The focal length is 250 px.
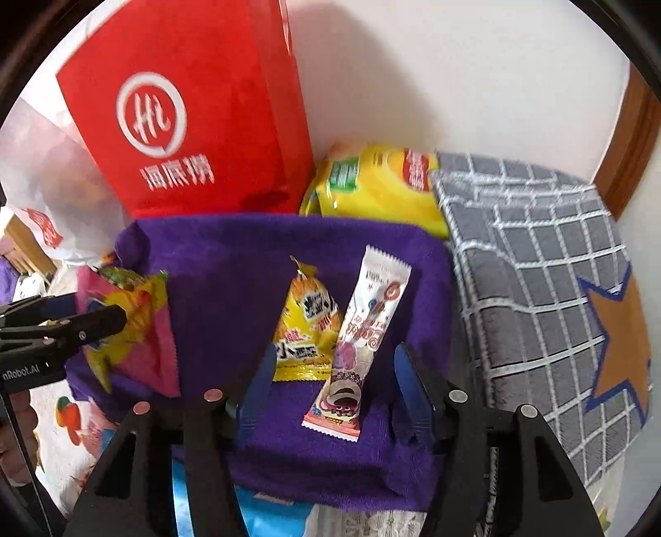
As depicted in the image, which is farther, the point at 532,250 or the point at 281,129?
the point at 532,250

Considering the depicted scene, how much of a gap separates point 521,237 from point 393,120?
7.43 inches

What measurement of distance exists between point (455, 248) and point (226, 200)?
196mm

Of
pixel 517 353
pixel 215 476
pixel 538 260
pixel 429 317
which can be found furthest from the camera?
pixel 538 260

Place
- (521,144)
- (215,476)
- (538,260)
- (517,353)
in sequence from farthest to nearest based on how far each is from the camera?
(521,144), (538,260), (517,353), (215,476)

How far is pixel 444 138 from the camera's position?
255 mm

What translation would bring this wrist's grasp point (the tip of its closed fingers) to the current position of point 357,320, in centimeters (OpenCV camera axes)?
(1.2, -1.4, 1.6)

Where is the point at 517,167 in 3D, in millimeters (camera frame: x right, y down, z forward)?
(195, -122, 203)

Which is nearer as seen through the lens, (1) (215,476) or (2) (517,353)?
(1) (215,476)

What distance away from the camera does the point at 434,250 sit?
19.1 cm

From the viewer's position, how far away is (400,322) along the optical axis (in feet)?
0.571

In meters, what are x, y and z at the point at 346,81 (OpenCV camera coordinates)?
(0.011, -0.215, 0.212)

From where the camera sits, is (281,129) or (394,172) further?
(394,172)

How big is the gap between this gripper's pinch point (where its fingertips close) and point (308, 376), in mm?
53

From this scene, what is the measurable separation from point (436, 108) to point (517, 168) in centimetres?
11.3

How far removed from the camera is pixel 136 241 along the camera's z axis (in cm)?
23.2

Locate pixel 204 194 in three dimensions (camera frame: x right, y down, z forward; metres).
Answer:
(-0.124, -0.082, 0.206)

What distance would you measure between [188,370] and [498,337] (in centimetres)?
22.7

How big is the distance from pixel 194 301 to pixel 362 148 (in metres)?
0.230

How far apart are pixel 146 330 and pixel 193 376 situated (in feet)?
0.183

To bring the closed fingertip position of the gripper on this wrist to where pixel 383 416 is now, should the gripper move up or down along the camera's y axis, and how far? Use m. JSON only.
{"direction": "down", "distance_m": 0.051}

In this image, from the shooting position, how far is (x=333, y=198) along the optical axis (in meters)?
0.219

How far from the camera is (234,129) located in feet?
0.495

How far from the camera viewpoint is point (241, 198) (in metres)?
0.208

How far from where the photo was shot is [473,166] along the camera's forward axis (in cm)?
21.0

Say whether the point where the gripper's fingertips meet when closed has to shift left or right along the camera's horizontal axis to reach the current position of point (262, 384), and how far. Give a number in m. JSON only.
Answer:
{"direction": "left", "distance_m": 0.026}

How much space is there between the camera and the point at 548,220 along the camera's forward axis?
0.617ft
